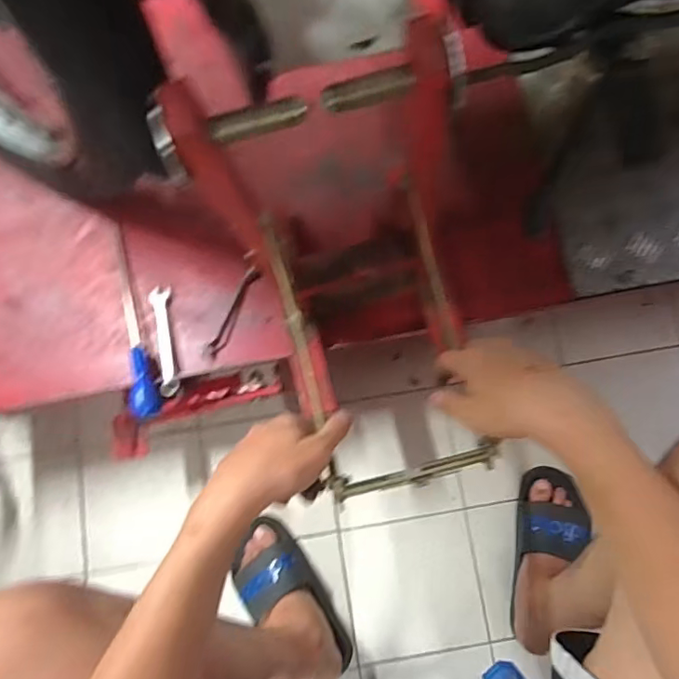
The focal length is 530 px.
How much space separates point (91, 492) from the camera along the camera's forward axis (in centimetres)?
87.2

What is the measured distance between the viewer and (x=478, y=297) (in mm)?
681

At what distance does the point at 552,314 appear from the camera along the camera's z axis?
844 millimetres

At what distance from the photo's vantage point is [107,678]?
310 mm

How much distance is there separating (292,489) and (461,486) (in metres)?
0.489

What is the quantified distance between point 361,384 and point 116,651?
1.998 feet

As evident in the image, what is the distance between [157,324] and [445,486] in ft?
1.540

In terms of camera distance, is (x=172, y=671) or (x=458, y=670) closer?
(x=172, y=671)

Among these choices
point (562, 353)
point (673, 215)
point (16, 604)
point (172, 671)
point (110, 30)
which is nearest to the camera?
point (172, 671)

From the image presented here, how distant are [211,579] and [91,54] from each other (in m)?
0.421

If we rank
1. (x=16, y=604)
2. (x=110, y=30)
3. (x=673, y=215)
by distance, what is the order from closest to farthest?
(x=16, y=604) < (x=110, y=30) < (x=673, y=215)

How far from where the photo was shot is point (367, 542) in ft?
2.562

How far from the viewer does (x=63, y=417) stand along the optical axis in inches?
35.12

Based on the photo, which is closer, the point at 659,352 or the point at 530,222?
the point at 530,222

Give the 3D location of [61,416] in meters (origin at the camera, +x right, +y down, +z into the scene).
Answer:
(-0.431, 0.133, 0.892)

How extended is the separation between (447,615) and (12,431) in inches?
29.10

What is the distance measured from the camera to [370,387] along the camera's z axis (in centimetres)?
88.1

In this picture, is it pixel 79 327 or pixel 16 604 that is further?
pixel 79 327

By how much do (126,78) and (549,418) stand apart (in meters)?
0.446

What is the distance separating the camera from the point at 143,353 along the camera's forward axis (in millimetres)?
720

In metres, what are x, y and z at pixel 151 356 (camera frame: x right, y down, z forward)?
(-0.237, 0.031, 0.725)

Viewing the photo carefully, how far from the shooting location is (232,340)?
72.7cm

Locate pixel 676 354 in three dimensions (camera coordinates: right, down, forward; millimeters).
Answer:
(551, 29, 808)
